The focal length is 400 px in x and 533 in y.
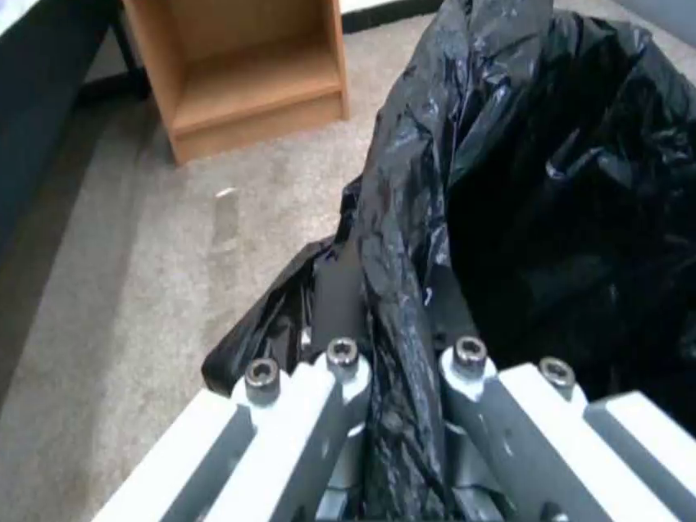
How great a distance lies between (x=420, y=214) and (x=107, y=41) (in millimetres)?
1274

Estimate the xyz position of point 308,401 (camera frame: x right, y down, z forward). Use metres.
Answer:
(-0.008, 0.021, 0.081)

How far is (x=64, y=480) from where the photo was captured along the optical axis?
493 mm

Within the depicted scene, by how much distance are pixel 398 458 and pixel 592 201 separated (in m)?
0.160

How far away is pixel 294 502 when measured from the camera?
69 mm

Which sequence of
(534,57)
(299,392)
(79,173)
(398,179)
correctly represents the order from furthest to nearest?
1. (79,173)
2. (534,57)
3. (398,179)
4. (299,392)

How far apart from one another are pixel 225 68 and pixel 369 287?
3.378ft

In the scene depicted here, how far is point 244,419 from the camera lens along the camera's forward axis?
84 millimetres

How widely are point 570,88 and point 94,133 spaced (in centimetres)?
117.2

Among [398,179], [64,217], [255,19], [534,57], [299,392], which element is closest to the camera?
[299,392]

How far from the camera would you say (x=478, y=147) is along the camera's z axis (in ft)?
0.438

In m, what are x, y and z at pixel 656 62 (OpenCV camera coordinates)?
(0.125, -0.061, 0.162)

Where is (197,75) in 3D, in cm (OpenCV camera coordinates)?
(-38.0, -35.2, 99.9)

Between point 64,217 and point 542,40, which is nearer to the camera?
point 542,40

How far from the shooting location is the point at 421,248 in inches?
4.41

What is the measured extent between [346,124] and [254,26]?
14.92 inches

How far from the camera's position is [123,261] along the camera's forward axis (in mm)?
724

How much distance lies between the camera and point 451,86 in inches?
5.01

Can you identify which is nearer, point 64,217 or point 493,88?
point 493,88

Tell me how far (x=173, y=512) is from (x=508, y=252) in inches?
7.16

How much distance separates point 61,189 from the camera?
2.911 feet

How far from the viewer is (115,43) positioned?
1.096m

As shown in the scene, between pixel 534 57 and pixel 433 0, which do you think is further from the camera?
pixel 433 0
